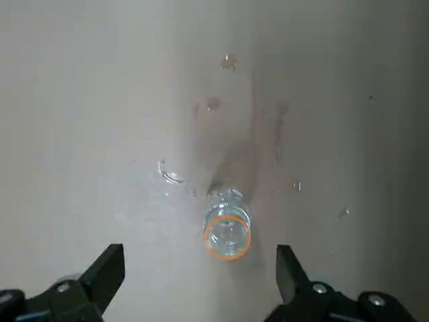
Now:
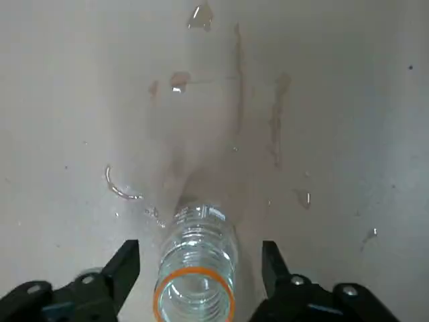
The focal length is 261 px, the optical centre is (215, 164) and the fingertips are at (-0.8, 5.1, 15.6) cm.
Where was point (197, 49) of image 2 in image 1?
[226, 83]
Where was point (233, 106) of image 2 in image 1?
[249, 121]
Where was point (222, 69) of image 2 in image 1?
[243, 96]
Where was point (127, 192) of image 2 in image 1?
[175, 178]
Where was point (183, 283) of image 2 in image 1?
[222, 226]
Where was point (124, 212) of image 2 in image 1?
[172, 193]
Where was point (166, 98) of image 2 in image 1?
[204, 115]
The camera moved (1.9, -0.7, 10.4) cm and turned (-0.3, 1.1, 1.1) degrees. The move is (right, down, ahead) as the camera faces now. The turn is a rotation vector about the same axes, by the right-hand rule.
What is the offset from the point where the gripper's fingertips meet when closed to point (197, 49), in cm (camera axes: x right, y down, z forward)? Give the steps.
Match in image 1: (226, 83)
Lens distortion: small
Without the rotation = (226, 83) rotated by (0.3, -1.1, -1.1) degrees = (219, 81)
Disparity in y = 81 - 49 = 32 px
Pixels from centre = 81 - 164 = -83 px
Depth = (focal length · move down - pixels from centre · move ahead) / disparity = (261 · (-0.7) - (-83) · 10.4) / 32 = (-182.7 - (-863.2)) / 32 = 680.5 / 32 = 21.3 cm
Right of the camera = (x - centre x) · depth / focal length = (197 - 215) · 21.3 / 261 = -1.5 cm
Down from the camera = (y - centre y) · depth / focal length = (49 - 164) · 21.3 / 261 = -9.4 cm
Offset = (right, down, depth) - fingertips = (-1.5, -9.4, 21.3) - (-0.8, 5.1, 15.6) = (-0.7, -14.5, 5.7) cm
Would the fingertips close on that exact spot? no
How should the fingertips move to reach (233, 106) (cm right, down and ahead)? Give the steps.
Match in image 1: (249, 121)
Lens distortion: small
Without the rotation = (249, 121) rotated by (0.3, -1.1, -1.1) degrees = (243, 119)
Disparity in y = 119 - 106 = 13 px
Pixels from centre = 119 - 164 = -45 px
Depth = (focal length · move down - pixels from centre · move ahead) / disparity = (261 · (-0.7) - (-45) · 10.4) / 13 = (-182.7 - (-468)) / 13 = 285.3 / 13 = 21.9 cm
Right of the camera = (x - centre x) · depth / focal length = (233 - 215) · 21.9 / 261 = 1.5 cm
Down from the camera = (y - centre y) · depth / focal length = (106 - 164) · 21.9 / 261 = -4.9 cm
Offset = (right, down, depth) - fingertips = (1.5, -4.9, 21.9) - (-0.8, 5.1, 15.6) = (2.3, -10.0, 6.3) cm
Would the fingertips close on that exact spot? no
